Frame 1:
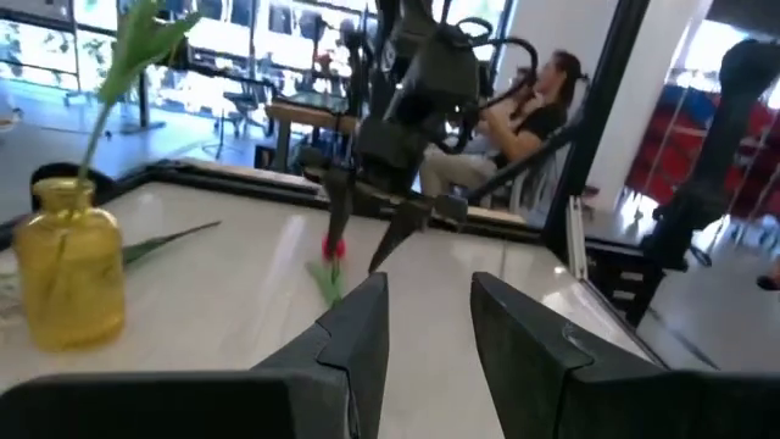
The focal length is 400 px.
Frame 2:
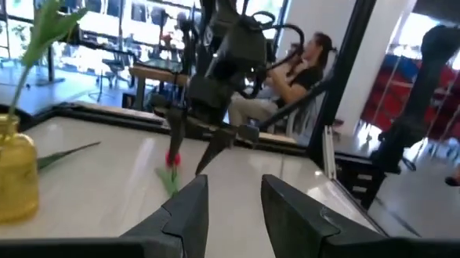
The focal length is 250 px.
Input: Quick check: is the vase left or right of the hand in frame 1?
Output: left
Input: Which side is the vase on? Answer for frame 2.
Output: left
